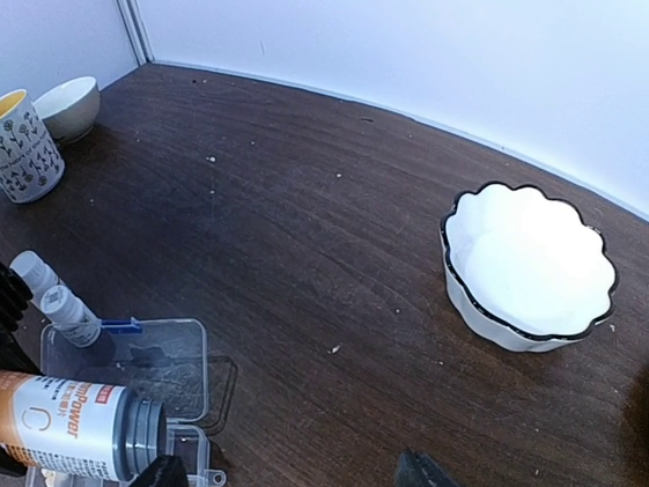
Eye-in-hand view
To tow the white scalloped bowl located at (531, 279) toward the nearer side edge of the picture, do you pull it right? Yes.
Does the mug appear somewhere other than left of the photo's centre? No.
